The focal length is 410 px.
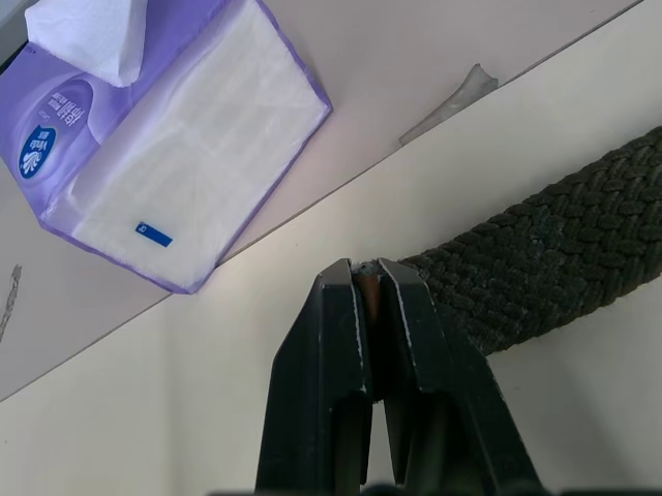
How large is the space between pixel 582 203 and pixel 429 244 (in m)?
0.040

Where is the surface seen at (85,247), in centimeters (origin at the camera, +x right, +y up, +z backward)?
(-7.7, 0.1, -12.6)

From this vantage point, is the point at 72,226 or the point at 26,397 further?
the point at 26,397

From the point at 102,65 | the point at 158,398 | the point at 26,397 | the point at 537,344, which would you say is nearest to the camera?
the point at 537,344

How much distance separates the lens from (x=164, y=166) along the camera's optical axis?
0.128m

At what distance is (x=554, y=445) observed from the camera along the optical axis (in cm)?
8.8

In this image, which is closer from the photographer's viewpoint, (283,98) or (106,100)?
(106,100)

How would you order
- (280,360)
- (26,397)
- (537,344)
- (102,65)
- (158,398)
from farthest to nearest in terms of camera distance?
(26,397) → (158,398) → (102,65) → (537,344) → (280,360)

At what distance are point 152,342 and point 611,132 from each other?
166 mm

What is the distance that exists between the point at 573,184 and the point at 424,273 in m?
0.042

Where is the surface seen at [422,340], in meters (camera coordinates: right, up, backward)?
(0.015, -0.015, -0.065)

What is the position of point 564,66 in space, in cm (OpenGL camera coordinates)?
(6.9, 5.4, -12.0)

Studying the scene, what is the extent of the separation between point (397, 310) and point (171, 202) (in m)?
0.093

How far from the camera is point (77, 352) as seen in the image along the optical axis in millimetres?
178

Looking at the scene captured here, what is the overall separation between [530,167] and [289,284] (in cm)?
8.2

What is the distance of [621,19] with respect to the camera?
0.116 m

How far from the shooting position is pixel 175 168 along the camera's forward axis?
0.130 m

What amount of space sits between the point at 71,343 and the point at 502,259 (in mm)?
182

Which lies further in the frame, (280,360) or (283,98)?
(283,98)

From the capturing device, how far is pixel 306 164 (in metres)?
0.155

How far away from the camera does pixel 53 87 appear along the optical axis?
0.133m

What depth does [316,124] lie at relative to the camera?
158 millimetres

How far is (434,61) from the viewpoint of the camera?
0.144 m
